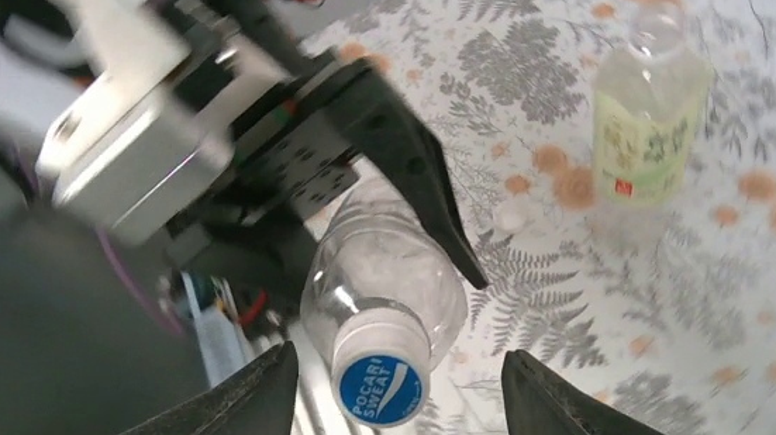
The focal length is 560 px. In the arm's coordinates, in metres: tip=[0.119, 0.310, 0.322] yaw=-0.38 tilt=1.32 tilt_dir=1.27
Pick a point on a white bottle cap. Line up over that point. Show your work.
White bottle cap: at (382, 382)
Where the gripper would land: (410, 370)
Gap right in the image ≈ -0.009 m
Gap up in the image ≈ -0.002 m
Image right, in the arm's axes = (cos(yaw), sin(yaw)) = (cos(-0.38), sin(-0.38)) = (0.929, -0.371)
Image up, in the arm's axes = (-sin(yaw), cos(yaw)) = (0.371, 0.929)
Move = gap right × image right + gap up × image up = -0.009 × (0.929, -0.371) + (-0.002) × (0.371, 0.929) = (-0.009, 0.001) m
Target = tip + move = (0.119, 0.310) + (-0.009, 0.001) = (0.110, 0.311) m
Distance to move = √((-0.009)² + 0.001²) = 0.009 m
Lined up to begin with (within 0.02 m)? 0.009 < 0.02, so yes
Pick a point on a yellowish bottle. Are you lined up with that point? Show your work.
Yellowish bottle: at (649, 114)
Where the gripper would land: (410, 370)
Gap right in the image ≈ 0.106 m
Gap up in the image ≈ 0.179 m
Image right, in the arm's axes = (cos(yaw), sin(yaw)) = (cos(-0.38), sin(-0.38)) = (0.929, -0.371)
Image up, in the arm's axes = (-sin(yaw), cos(yaw)) = (0.371, 0.929)
Move = gap right × image right + gap up × image up = 0.106 × (0.929, -0.371) + 0.179 × (0.371, 0.929) = (0.165, 0.127) m
Target = tip + move = (0.119, 0.310) + (0.165, 0.127) = (0.284, 0.437) m
Distance to move = √(0.165² + 0.127²) = 0.208 m
Lined up (within 0.02 m)? 0.208 ≥ 0.02, so no
